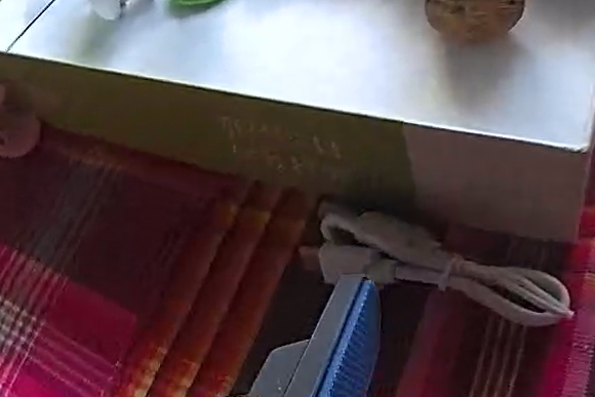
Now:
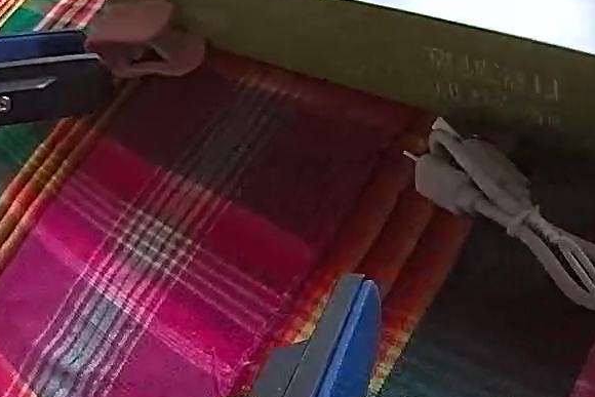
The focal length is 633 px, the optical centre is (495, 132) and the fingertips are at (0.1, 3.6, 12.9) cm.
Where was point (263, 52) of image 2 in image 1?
[91, 129]
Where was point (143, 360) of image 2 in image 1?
out of view
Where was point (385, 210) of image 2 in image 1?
[200, 278]
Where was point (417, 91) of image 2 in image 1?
[224, 159]
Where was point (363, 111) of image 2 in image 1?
[179, 181]
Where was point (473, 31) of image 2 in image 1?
[257, 101]
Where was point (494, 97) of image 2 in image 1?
[286, 161]
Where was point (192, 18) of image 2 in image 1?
[27, 99]
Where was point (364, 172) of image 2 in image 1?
[180, 242]
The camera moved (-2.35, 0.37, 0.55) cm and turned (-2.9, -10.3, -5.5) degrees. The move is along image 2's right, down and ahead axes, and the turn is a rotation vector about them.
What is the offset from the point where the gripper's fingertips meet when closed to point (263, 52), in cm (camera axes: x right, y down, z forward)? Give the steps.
In image 1: (91, 129)
Lens distortion: too large to triangulate
Depth by eye ~ 18.3 cm
Right of the camera ~ -7.1 cm
Down from the camera ~ -2.4 cm
Offset = (right, down, depth) - fingertips = (-7.1, -2.4, 18.3) - (0.1, 3.6, 12.9) = (-7.2, -6.0, 5.4) cm
If I closed now, would that point be between the fingertips? no
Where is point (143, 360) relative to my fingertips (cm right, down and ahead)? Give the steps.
In image 1: out of view, so can't triangulate
Depth by eye ~ 13.1 cm
Right of the camera ~ -8.7 cm
Down from the camera ~ 5.6 cm
Offset = (right, down, depth) - fingertips = (-8.7, 5.6, 13.1) - (0.1, 3.6, 12.9) = (-8.8, 2.0, 0.2) cm
If I closed now, would that point be between the fingertips? no
